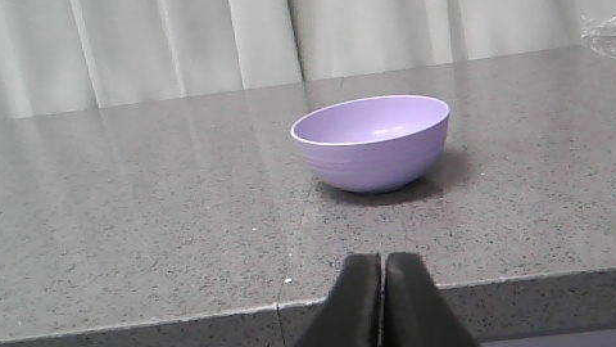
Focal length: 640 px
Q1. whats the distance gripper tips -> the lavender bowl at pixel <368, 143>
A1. The gap is 351 mm.

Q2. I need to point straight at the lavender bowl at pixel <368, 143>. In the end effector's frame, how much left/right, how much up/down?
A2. It's 8 mm left and 99 mm down.

